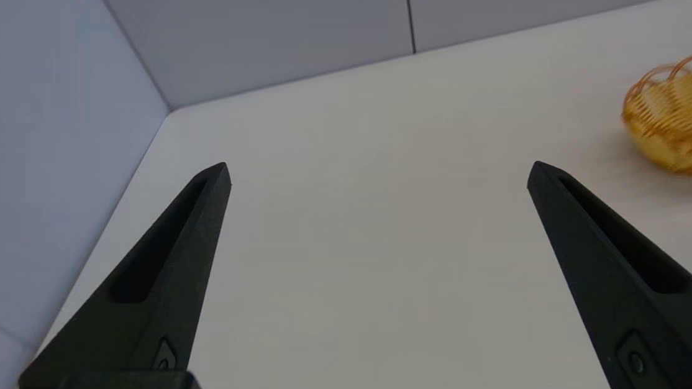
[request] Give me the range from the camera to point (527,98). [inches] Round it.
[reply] 18
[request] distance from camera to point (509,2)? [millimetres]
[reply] 568
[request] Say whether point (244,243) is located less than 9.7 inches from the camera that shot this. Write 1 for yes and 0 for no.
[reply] 0
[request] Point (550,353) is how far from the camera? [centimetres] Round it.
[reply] 26
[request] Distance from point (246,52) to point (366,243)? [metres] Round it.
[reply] 0.40
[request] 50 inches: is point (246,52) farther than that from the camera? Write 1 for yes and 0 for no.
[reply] 0
